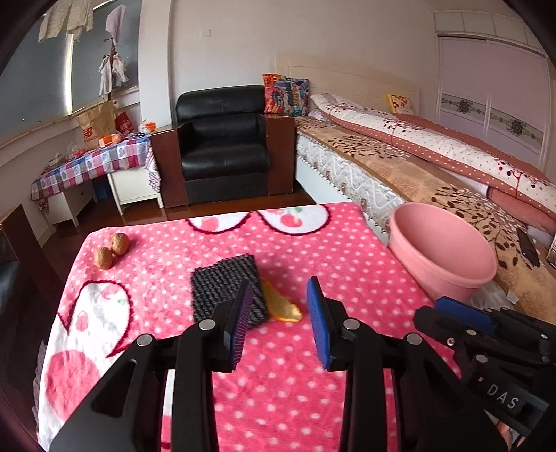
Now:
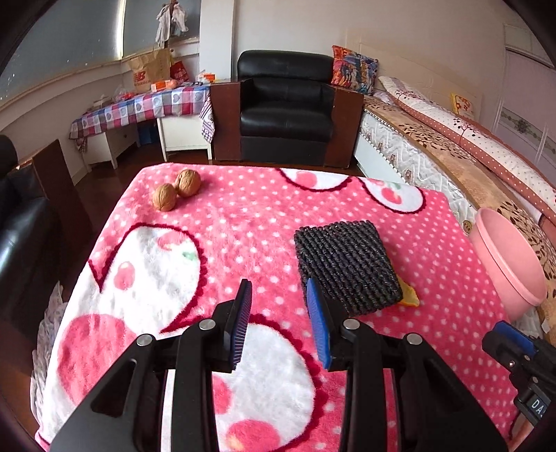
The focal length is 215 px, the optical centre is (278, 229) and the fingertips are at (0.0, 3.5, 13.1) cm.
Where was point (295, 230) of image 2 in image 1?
[191, 272]
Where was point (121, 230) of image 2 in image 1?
[76, 287]
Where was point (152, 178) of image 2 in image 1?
[95, 242]
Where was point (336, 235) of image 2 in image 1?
[221, 271]
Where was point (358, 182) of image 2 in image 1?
[257, 216]
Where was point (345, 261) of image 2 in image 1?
[226, 291]
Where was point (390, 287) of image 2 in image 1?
[254, 310]
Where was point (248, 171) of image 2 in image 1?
[164, 226]
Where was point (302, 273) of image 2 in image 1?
[193, 305]
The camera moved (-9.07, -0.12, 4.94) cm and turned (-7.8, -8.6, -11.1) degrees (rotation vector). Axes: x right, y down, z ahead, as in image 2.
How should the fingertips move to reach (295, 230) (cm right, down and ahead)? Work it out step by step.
Same point in image 1: (191, 272)
Lens distortion: too large to triangulate
Estimated depth ≈ 21.1 cm
Right of the camera = (x - centre x) · depth / focal length = (295 - 278) · 21.1 / 215 = 1.7 cm
Down from the camera = (y - centre y) · depth / focal length = (230 - 229) · 21.1 / 215 = 0.1 cm
From the fingertips = (right, down, depth) - fingertips = (1.7, 0.1, 21.1) - (0.0, 3.5, 13.1) = (1.7, -3.4, 8.0) cm
Between the fingers? no
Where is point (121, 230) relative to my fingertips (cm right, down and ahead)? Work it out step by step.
Same point in image 1: (76, 287)
Lens distortion: too large to triangulate
Estimated depth ≈ 20.1 cm
Right of the camera ≈ -18.5 cm
Down from the camera ≈ 0.1 cm
From the fingertips = (right, down, depth) - fingertips = (-18.5, 0.1, 20.1) - (0.0, 3.5, 13.1) = (-18.5, -3.4, 7.0) cm
Between the fingers? no
